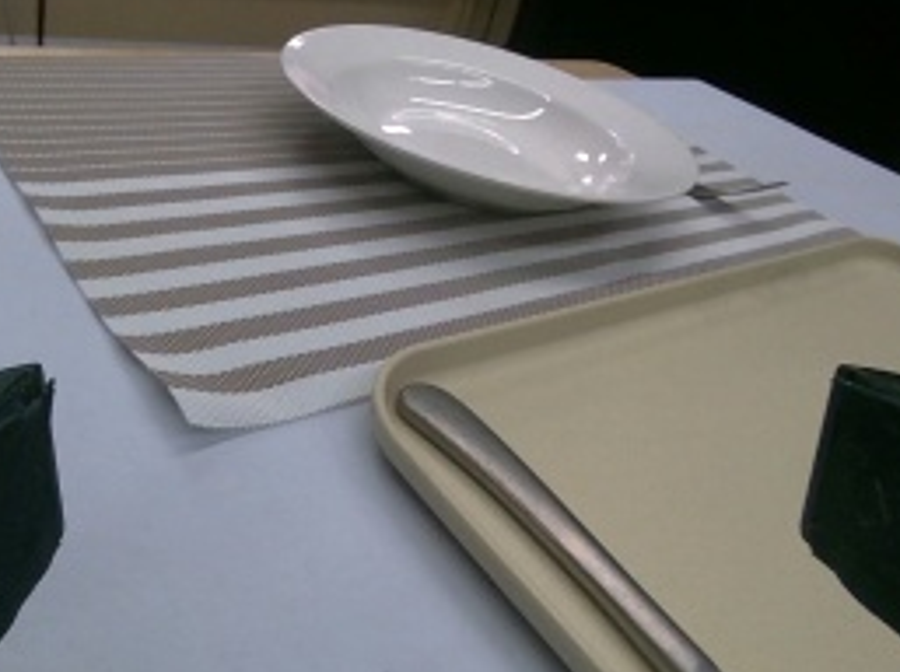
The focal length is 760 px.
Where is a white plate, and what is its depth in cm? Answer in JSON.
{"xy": [506, 134], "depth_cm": 42.8}
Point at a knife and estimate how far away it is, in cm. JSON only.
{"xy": [450, 425], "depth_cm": 21.7}
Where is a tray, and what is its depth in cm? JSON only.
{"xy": [653, 390], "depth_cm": 26.8}
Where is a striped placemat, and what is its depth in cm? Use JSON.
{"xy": [264, 260], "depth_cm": 28.3}
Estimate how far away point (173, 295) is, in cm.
25.3
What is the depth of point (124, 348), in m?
0.227
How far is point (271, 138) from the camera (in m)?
0.377
